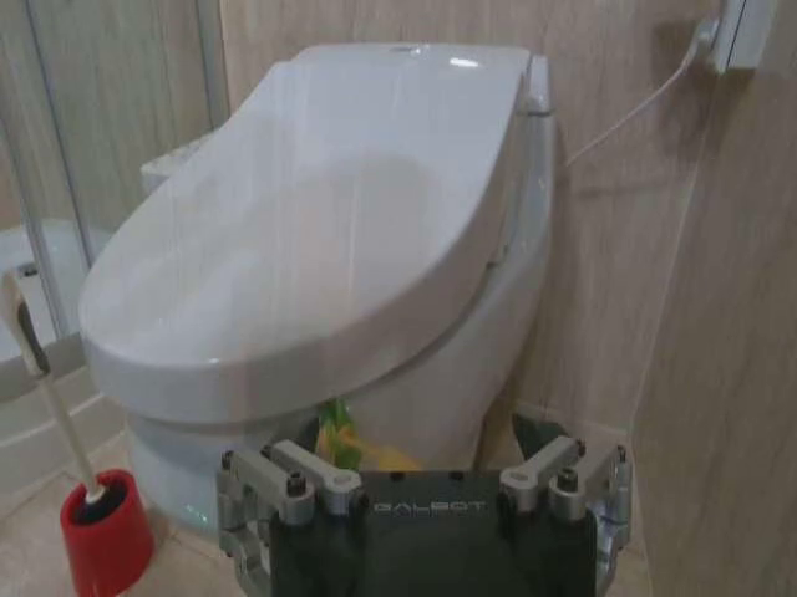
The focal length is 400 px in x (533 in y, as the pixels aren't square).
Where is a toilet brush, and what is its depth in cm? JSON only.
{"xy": [108, 540], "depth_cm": 61.3}
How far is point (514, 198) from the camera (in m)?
0.565
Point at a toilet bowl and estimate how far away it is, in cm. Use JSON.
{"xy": [344, 248], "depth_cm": 34.7}
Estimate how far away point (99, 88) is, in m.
0.811
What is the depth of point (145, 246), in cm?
37.3
